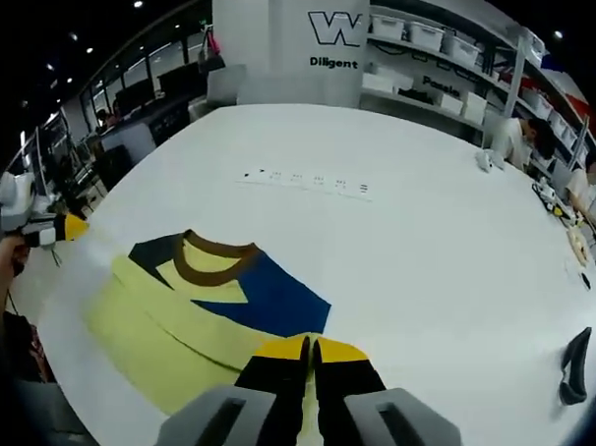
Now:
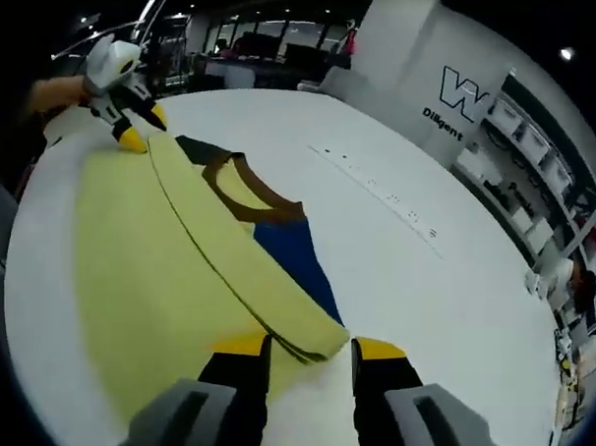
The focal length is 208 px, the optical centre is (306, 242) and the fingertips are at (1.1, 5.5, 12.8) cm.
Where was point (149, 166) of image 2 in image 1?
[131, 299]
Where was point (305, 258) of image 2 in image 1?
[280, 280]
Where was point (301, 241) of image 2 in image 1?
[270, 270]
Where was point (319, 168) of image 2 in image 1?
[249, 196]
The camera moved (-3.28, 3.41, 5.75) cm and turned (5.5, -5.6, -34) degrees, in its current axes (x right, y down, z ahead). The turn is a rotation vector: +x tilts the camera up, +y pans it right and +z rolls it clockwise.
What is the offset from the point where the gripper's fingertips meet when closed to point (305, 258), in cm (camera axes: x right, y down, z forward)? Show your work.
In image 1: (280, 280)
Lens distortion: small
Without the rotation = (280, 280) rotated by (-5.5, 5.6, 34) degrees = (276, 284)
Shift in x = 276 - 305 = -29 px
Pixels from centre = 276 - 306 = -30 px
Depth = (focal length * move right - pixels from centre * move ahead) / shift = (208 * (-3.28) - (-30) * 5.75) / (-29) = (-682.24 - (-172.5)) / (-29) = -509.74 / (-29) = 17.6 cm
Right of the camera = (x - centre x) * depth / focal length = (305 - 306) * 17.6 / 208 = -0.1 cm
Down from the camera = (y - centre y) * depth / focal length = (258 - 242) * 17.6 / 208 = 1.4 cm
From the fingertips = (right, down, depth) - fingertips = (-0.1, 1.4, 17.6) - (1.1, 5.5, 12.8) = (-1.2, -4.1, 4.8) cm
Between the fingers? no
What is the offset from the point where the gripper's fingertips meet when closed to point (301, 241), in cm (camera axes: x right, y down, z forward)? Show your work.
In image 1: (270, 270)
Lens distortion: small
Without the rotation = (270, 270) rotated by (-5.5, 5.6, 34) degrees = (274, 270)
Shift in y = 270 - 241 = 29 px
Pixels from centre = 270 - 242 = 28 px
Depth = (focal length * move down - pixels from centre * move ahead) / shift = (208 * 3.41 - 28 * 5.75) / 29 = (709.28 - 161) / 29 = 548.28 / 29 = 18.9 cm
Right of the camera = (x - centre x) * depth / focal length = (301 - 306) * 18.9 / 208 = -0.5 cm
Down from the camera = (y - centre y) * depth / focal length = (241 - 242) * 18.9 / 208 = -0.1 cm
From the fingertips = (right, down, depth) - fingertips = (-0.5, -0.1, 18.9) - (1.1, 5.5, 12.8) = (-1.6, -5.6, 6.1) cm
Between the fingers? no
